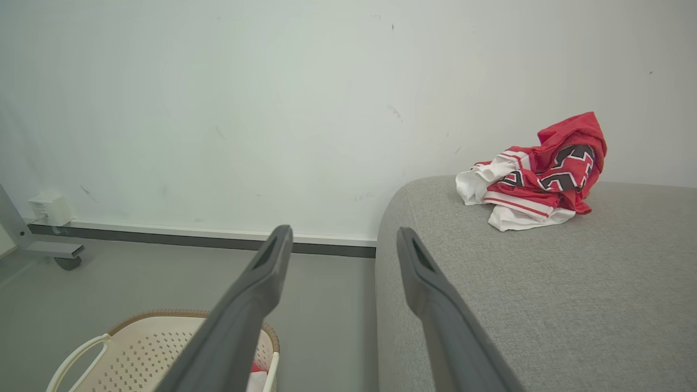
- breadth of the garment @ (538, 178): 10.8 centimetres
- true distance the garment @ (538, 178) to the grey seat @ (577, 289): 14.7 centimetres
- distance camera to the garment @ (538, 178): 32.8 centimetres
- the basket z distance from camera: 46.5 centimetres
